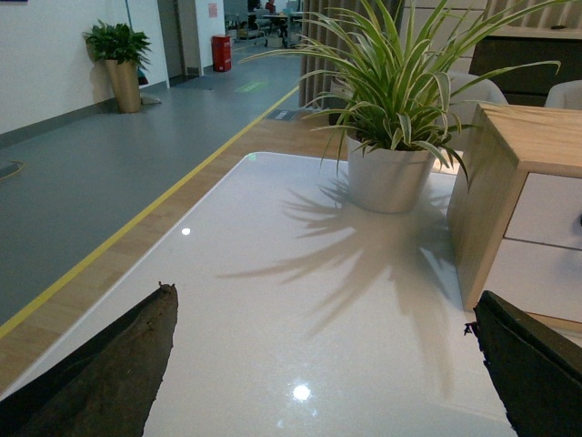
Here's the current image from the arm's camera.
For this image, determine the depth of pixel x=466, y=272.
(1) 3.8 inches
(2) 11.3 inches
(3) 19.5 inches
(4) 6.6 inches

(3) 19.5 inches

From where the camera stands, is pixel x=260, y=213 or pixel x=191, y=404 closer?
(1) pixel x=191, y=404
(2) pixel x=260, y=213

(1) pixel x=191, y=404

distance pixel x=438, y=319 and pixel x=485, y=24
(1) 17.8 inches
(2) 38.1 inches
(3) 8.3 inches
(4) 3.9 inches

(1) 17.8 inches

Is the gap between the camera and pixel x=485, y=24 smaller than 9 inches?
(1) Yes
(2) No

(2) No

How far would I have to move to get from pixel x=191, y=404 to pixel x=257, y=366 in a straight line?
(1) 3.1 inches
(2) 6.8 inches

(1) 3.1 inches

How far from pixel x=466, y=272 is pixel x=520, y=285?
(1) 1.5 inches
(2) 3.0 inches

(2) 3.0 inches

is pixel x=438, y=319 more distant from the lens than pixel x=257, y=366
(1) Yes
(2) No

(1) Yes

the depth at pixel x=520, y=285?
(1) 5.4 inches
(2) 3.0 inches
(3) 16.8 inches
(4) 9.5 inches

(3) 16.8 inches

